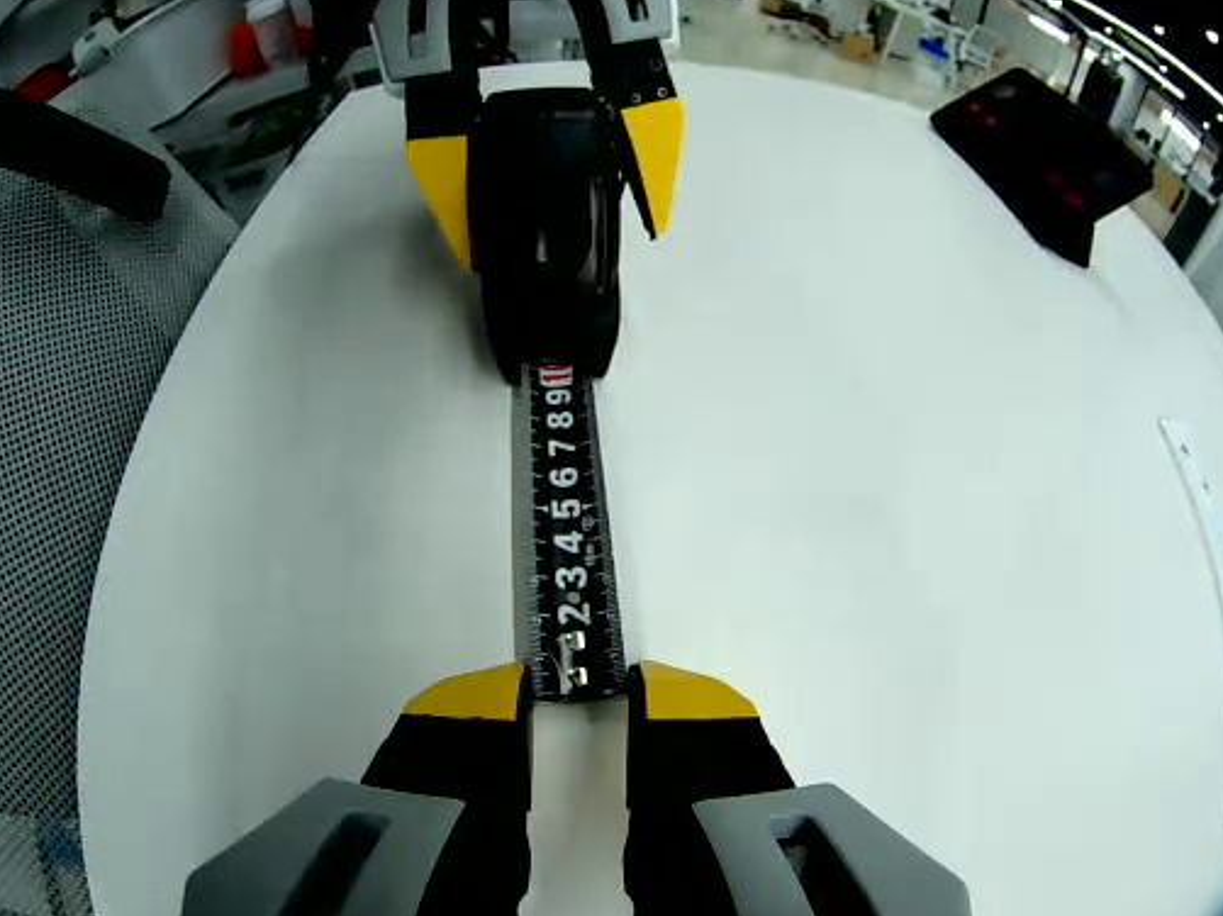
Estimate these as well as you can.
<question>Give me the width of the tape measure, please. Give it in centimeters. A rough figure will do. Leave out the unit.</question>
<answer>2</answer>
<question>How far from the camera would you say the tape measure is? Give it in centimeters. A rough figure will do. Leave out the unit.</question>
<answer>13</answer>
